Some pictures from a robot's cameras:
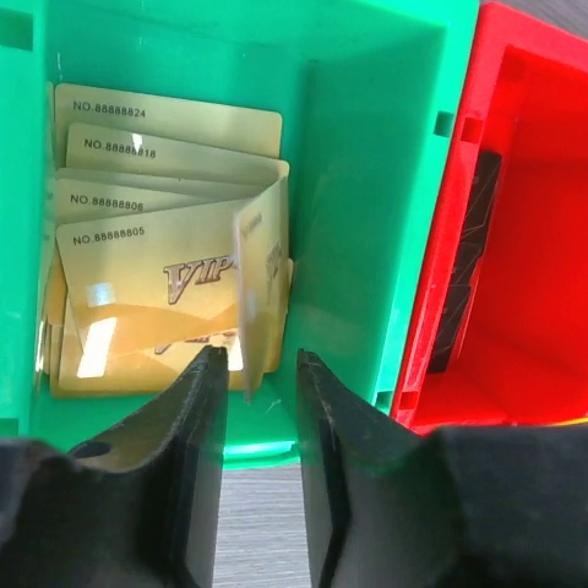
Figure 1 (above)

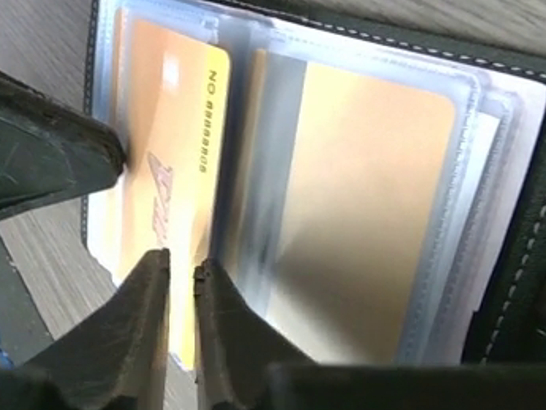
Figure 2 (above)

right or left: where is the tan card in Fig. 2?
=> Right.
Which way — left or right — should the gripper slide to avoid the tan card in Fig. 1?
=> Right.
